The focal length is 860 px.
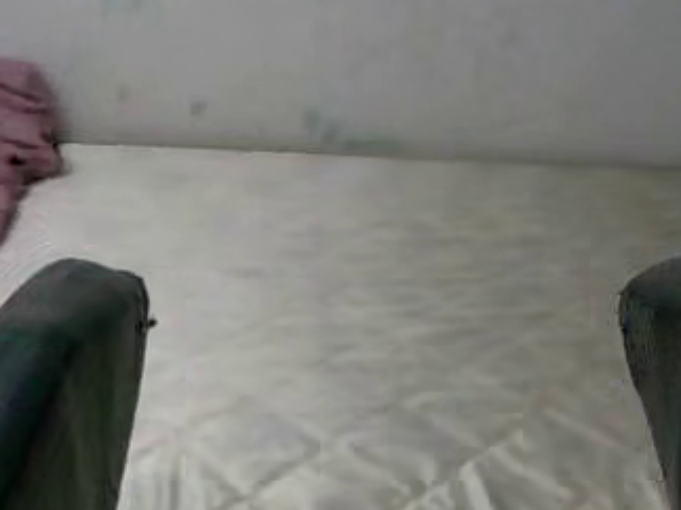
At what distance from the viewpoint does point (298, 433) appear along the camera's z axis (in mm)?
772

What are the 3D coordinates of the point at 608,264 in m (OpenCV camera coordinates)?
(0.341, 0.012, 1.101)

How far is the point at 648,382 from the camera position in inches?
3.99

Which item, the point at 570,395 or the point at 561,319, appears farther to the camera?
the point at 561,319

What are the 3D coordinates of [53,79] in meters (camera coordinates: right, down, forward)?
(-0.455, -0.279, 1.341)

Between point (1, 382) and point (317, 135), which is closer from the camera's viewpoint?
point (1, 382)

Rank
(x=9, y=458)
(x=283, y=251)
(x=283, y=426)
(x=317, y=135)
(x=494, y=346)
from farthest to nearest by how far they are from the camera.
(x=317, y=135), (x=283, y=251), (x=494, y=346), (x=283, y=426), (x=9, y=458)

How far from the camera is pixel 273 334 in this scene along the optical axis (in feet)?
2.984

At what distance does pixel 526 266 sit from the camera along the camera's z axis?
1081mm

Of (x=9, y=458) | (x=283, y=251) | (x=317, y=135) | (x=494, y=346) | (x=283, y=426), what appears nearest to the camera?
(x=9, y=458)

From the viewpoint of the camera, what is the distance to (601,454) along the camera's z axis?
2.537ft

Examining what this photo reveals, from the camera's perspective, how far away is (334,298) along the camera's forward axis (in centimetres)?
98.3

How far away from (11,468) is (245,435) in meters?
0.719

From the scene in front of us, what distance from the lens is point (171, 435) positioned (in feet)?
2.486

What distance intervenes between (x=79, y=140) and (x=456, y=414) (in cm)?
85.7

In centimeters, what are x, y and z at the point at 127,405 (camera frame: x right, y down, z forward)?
(-2.5, 1.7, 9.8)

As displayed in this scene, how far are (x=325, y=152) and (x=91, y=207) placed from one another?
16.33 inches

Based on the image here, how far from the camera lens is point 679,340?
0.300 ft

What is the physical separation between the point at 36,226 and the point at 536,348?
25.32 inches

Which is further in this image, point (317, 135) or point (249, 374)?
point (317, 135)

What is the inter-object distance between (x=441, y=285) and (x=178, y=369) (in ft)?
1.122

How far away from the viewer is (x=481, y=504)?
0.710 metres

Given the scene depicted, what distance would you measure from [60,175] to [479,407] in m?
0.733
